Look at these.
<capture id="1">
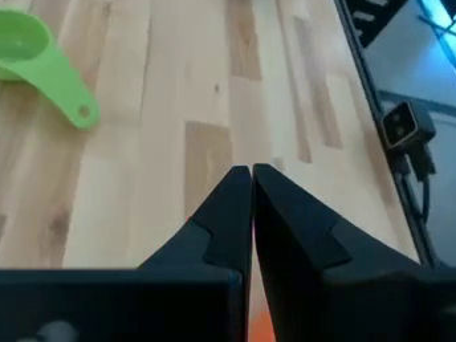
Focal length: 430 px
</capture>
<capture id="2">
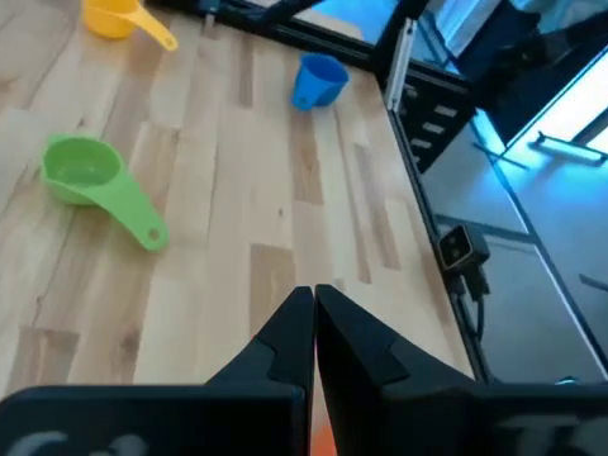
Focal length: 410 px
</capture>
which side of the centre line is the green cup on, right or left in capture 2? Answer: left
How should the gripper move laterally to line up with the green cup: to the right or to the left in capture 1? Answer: left
